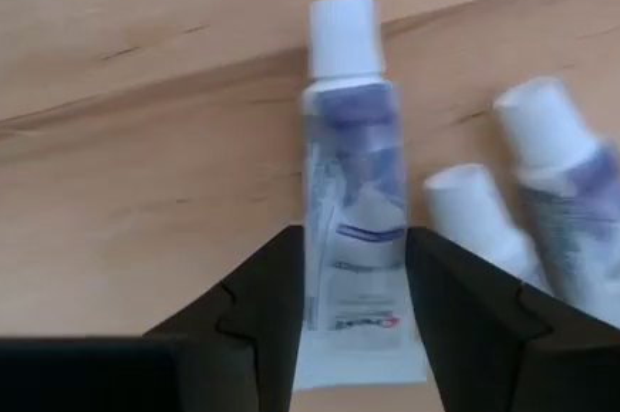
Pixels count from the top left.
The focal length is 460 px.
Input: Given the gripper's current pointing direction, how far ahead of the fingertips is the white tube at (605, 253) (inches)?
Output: 0.3 in
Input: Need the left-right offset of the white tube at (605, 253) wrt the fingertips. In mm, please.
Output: right by 64 mm
